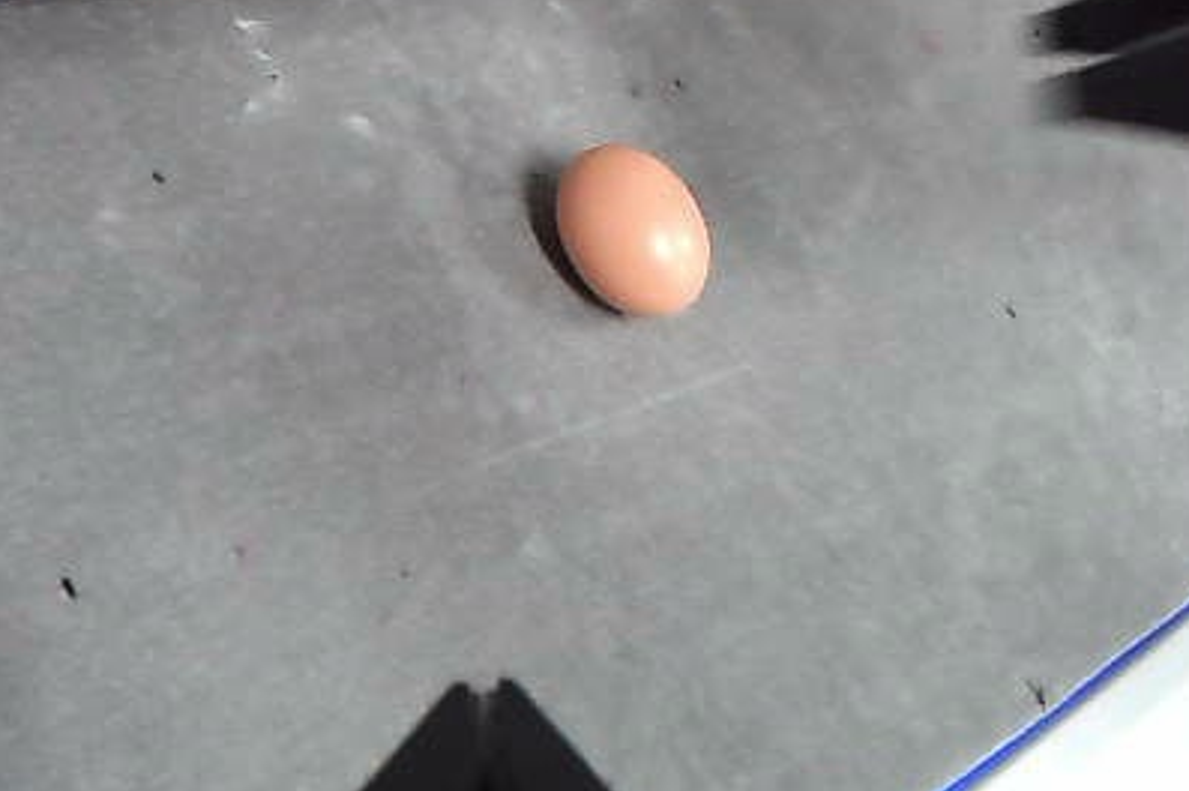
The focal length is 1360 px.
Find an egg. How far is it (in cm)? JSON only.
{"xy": [636, 229], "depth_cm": 42.6}
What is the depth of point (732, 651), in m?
0.41
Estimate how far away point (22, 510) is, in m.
0.32
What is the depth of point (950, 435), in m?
0.50
